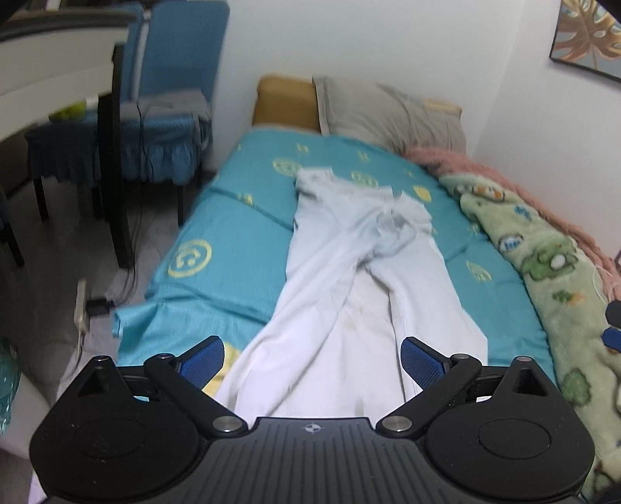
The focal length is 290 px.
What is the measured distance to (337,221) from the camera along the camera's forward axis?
46.0 centimetres

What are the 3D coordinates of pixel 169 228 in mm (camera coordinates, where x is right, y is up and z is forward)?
(-552, 166, 998)

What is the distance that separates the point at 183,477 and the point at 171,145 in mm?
982

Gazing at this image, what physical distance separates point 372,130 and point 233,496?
1.10m

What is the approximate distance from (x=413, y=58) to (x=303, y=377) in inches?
52.78

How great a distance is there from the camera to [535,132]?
86.1 centimetres

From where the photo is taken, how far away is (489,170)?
80.6 centimetres

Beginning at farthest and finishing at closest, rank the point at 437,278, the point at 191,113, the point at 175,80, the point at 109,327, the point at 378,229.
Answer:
the point at 175,80 > the point at 191,113 > the point at 109,327 > the point at 378,229 > the point at 437,278

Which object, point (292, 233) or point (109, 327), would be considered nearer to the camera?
point (292, 233)

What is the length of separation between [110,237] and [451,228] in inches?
44.37

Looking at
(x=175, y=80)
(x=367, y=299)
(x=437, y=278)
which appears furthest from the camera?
(x=175, y=80)

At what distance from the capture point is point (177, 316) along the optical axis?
0.28 metres

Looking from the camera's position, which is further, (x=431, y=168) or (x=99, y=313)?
(x=431, y=168)

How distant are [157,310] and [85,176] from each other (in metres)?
0.89

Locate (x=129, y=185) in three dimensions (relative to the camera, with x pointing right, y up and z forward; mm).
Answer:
(-709, 332, 914)

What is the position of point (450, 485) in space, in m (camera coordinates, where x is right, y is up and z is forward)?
(0.026, -0.040, 0.039)

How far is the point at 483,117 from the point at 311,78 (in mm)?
899

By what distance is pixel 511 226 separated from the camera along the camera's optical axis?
2.160ft

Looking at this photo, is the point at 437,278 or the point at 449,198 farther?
the point at 449,198

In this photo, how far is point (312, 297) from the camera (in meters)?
0.34

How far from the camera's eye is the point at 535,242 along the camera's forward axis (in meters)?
0.59

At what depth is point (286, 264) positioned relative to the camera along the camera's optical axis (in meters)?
0.38

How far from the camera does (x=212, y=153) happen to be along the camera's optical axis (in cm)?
121.2
